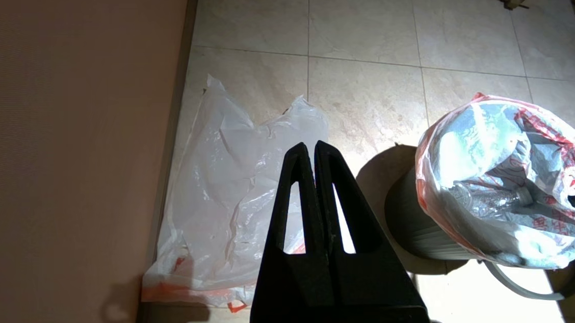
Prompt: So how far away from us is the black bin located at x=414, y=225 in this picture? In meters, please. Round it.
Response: 0.63 meters

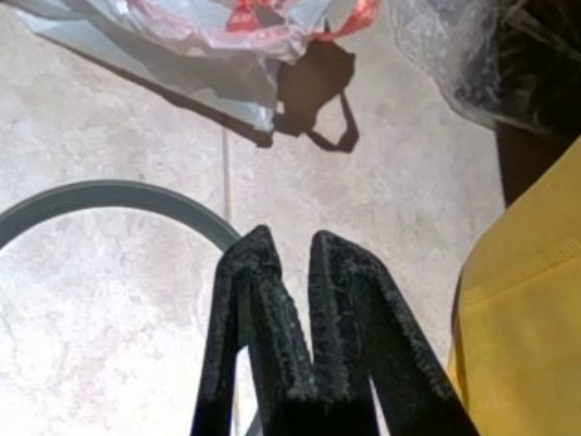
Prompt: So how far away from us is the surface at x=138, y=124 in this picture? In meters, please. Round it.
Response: 0.75 meters

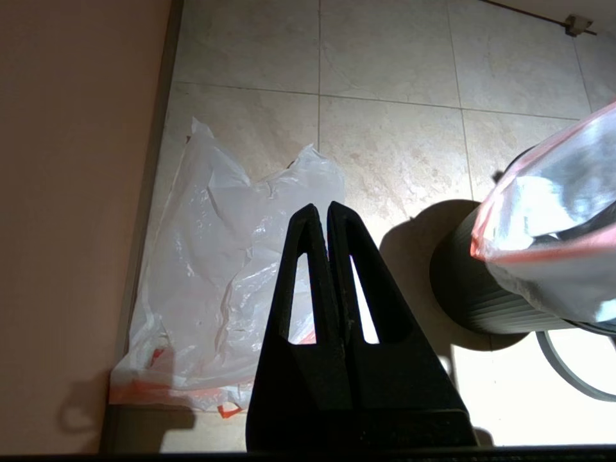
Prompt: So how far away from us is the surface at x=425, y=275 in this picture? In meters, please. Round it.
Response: 0.77 meters

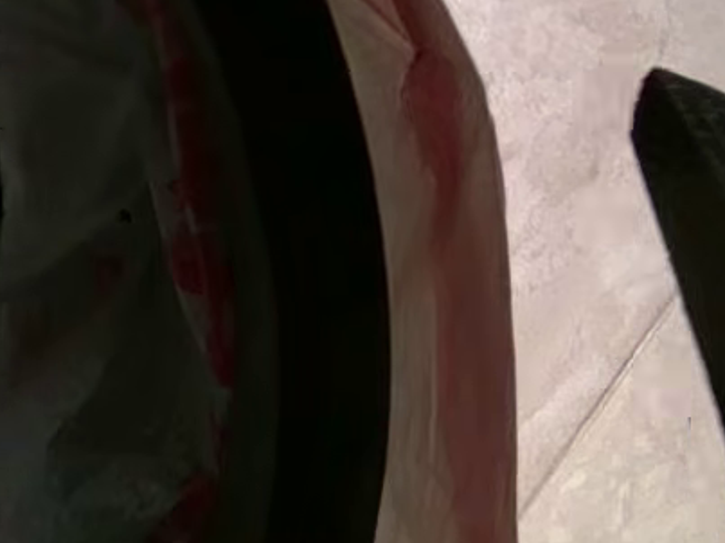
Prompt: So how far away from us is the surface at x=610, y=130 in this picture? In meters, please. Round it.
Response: 0.45 meters

